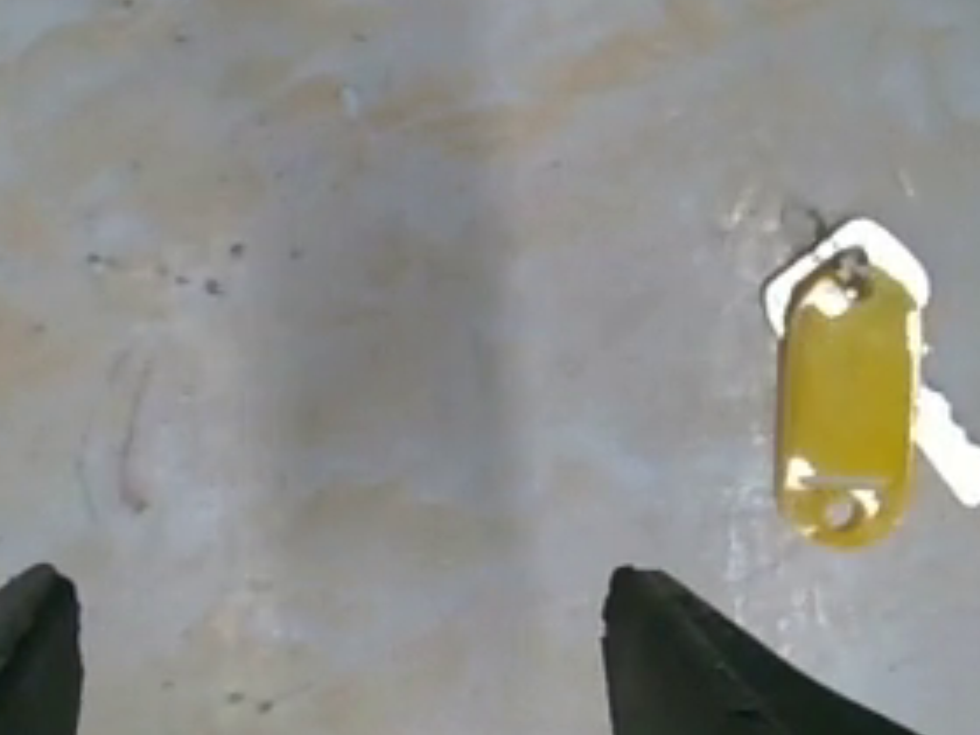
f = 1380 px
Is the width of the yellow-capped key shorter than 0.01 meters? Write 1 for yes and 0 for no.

0

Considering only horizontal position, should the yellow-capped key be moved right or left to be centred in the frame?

left

